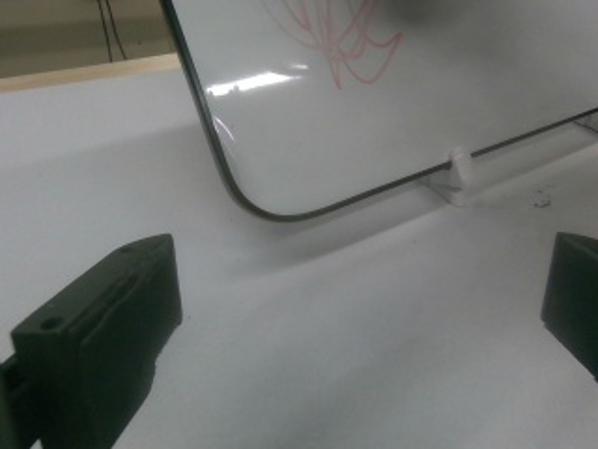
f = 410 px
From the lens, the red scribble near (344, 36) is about 20.6 centimeters away.
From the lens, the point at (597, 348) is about 7.7 centimeters away.
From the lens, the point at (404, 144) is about 21.8 centimeters away.
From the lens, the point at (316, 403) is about 15.8 centimeters away.
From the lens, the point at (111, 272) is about 7.6 centimeters away.
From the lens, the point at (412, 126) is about 22.0 centimeters away.
